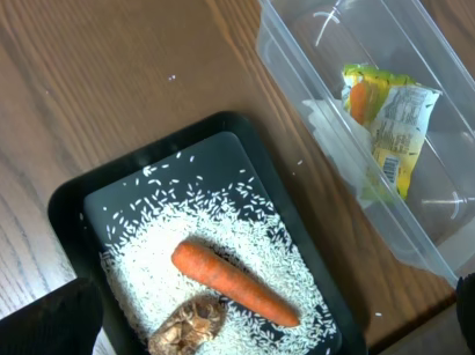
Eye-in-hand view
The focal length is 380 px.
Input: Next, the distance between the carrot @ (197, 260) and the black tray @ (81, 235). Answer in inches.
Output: 4.3 inches
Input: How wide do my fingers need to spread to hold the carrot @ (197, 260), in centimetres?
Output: 2.5 centimetres
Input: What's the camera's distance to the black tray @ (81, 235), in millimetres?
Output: 337 millimetres
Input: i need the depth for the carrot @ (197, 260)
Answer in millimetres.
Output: 332 millimetres
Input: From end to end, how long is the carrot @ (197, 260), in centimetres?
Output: 12.9 centimetres
